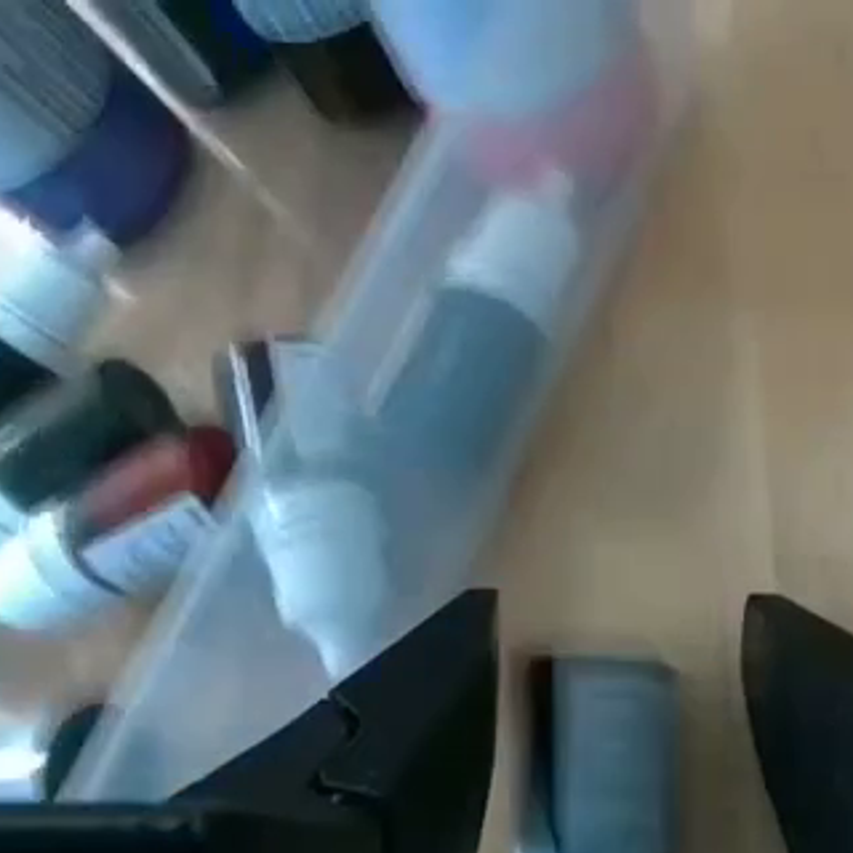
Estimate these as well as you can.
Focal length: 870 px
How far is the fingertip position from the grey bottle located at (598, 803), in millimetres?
20 millimetres
